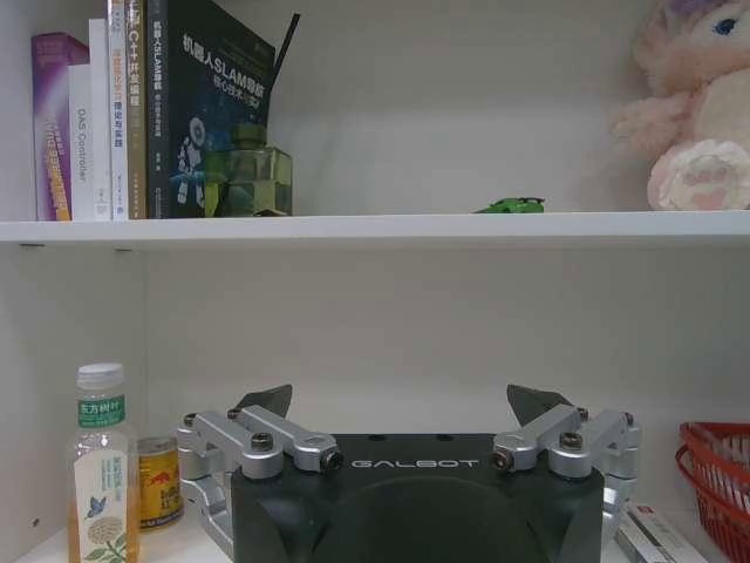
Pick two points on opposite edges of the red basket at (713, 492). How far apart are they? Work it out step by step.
Real span ≈ 12.9 cm
Endpoints: (713, 424), (713, 538)
Apparent span = 538 - 424 = 114 px
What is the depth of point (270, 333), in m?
0.642
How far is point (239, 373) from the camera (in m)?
0.652
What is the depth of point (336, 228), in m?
0.382
